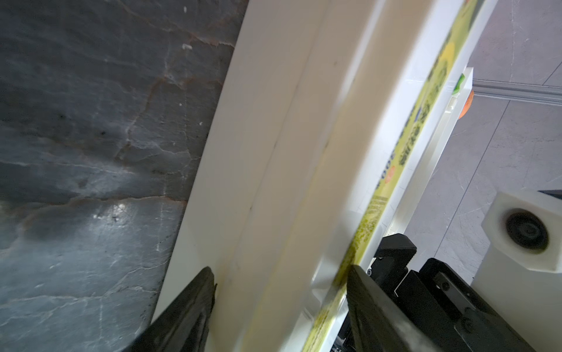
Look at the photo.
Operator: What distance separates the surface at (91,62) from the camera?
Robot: 0.076 m
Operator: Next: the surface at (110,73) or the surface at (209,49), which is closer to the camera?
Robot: the surface at (110,73)
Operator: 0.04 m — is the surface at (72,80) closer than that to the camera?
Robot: nope
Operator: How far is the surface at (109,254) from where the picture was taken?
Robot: 0.104 m
